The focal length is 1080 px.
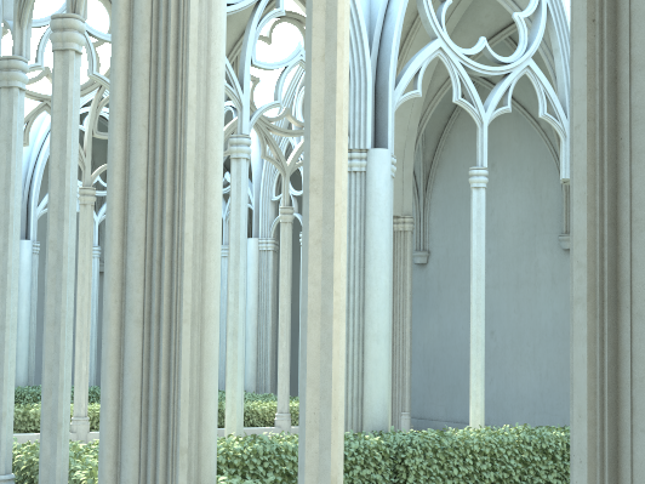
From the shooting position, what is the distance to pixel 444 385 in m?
23.4

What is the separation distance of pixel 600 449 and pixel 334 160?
2.03 metres

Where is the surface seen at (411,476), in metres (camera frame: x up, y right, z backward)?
(-2.41, 0.92, -11.01)

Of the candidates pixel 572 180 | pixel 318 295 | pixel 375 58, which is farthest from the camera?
pixel 375 58

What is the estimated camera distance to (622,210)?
280 centimetres

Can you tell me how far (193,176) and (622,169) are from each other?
126 inches

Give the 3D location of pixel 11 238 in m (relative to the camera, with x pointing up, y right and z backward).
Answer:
(0.03, -2.42, -8.34)

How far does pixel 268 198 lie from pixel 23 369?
645 cm

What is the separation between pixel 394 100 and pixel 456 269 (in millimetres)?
11260

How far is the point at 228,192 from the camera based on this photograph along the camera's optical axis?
23619mm

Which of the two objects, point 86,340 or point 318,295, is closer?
point 318,295

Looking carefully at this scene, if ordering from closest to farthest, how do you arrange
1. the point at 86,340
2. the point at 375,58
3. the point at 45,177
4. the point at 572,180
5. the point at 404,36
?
1. the point at 572,180
2. the point at 375,58
3. the point at 86,340
4. the point at 404,36
5. the point at 45,177

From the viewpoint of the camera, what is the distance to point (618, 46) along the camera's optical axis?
9.36 ft

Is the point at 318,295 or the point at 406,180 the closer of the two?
the point at 318,295

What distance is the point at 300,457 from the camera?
4.38 metres

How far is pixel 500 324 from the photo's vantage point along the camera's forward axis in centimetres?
2209

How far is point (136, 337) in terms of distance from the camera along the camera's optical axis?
563 cm

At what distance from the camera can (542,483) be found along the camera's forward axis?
1202 centimetres

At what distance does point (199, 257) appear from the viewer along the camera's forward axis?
5.79m

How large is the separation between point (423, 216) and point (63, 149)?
17521 millimetres

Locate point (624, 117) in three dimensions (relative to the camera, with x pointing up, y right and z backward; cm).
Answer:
(32, 78, -282)

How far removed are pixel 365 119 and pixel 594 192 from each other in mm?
9464

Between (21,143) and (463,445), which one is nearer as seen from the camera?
(21,143)
